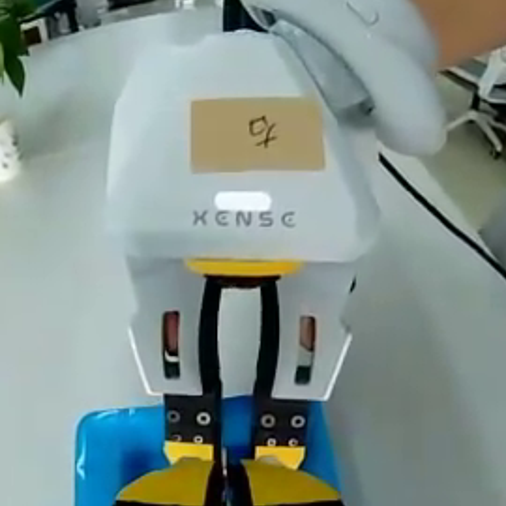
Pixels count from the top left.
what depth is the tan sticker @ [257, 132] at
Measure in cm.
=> 7 centimetres
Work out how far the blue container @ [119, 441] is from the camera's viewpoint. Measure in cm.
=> 20 centimetres
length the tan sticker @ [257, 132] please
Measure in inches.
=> 1 inch
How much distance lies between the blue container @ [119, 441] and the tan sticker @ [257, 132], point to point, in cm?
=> 19 centimetres
